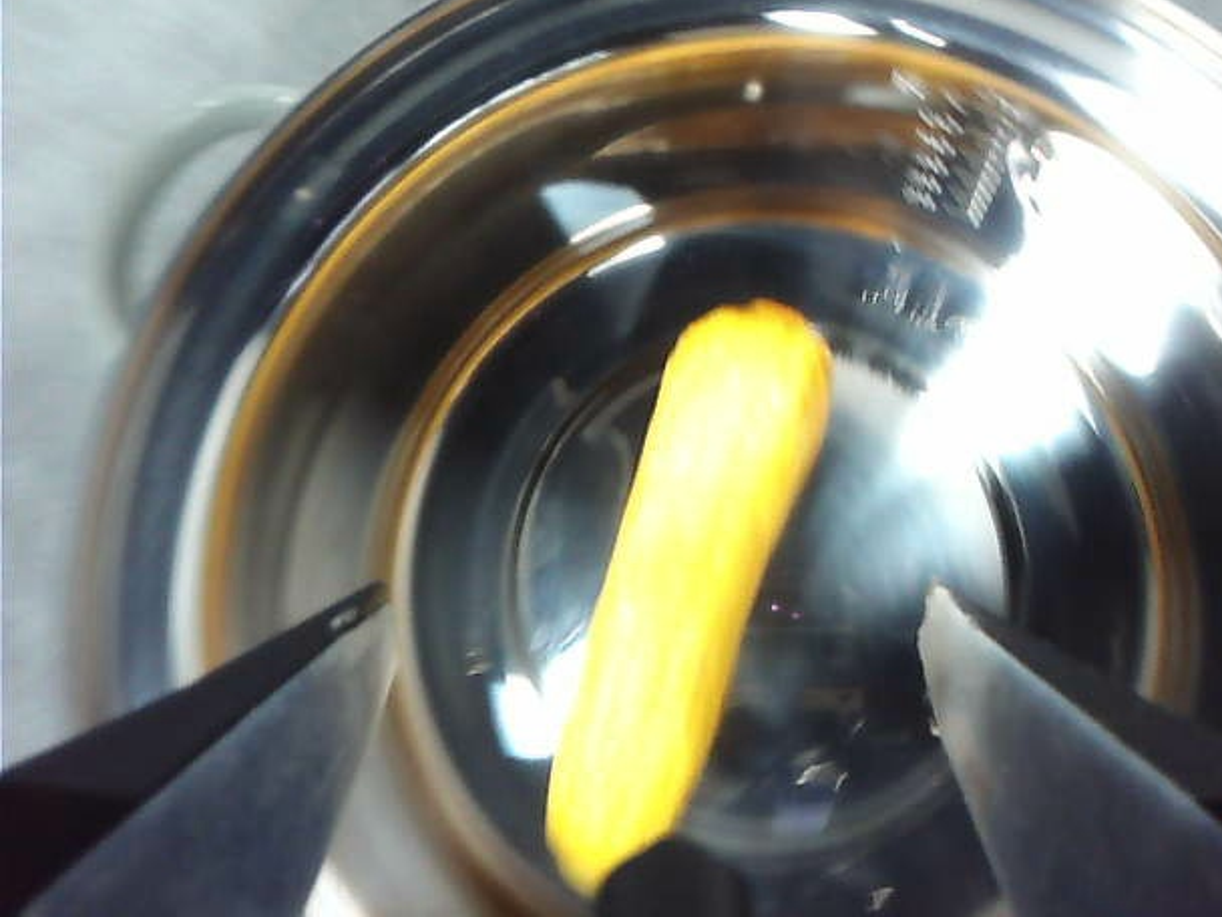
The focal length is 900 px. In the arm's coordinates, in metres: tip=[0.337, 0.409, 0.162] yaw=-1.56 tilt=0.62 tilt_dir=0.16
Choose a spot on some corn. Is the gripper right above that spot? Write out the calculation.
Corn: at (694, 596)
Going straight down, the gripper lands at: (685, 621)
Offset right in the image ≈ 0.001 m
Offset up in the image ≈ 0.005 m
Image right, in the arm's axes = (cos(yaw), sin(yaw)) = (cos(-1.56), sin(-1.56)) = (0.011, -1.000)
Image up, in the arm's axes = (-sin(yaw), cos(yaw)) = (1.000, 0.011)
Move = offset right × image right + offset up × image up = 0.001 × (0.011, -1.000) + 0.005 × (1.000, 0.011) = (0.005, -0.001) m
Target = tip + move = (0.337, 0.409) + (0.005, -0.001) = (0.342, 0.408) m
Distance to move = √(0.005² + (-0.001)²) = 0.005 m
Lined up (within 0.02 m)? 0.005 < 0.02, so yes
